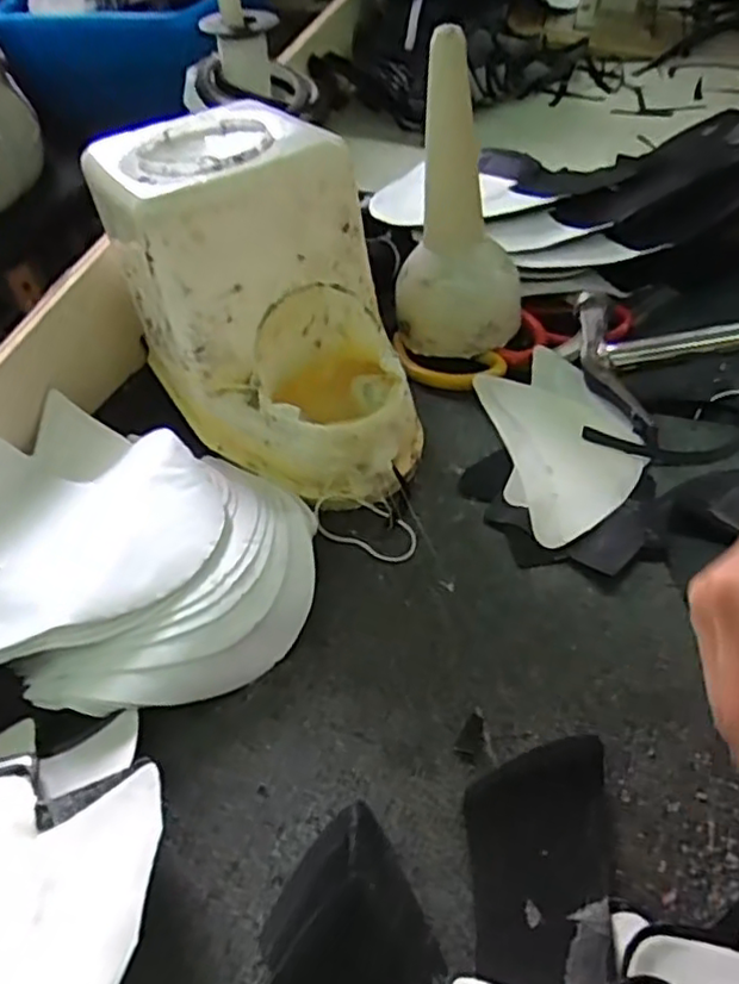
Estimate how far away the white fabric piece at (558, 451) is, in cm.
48.0
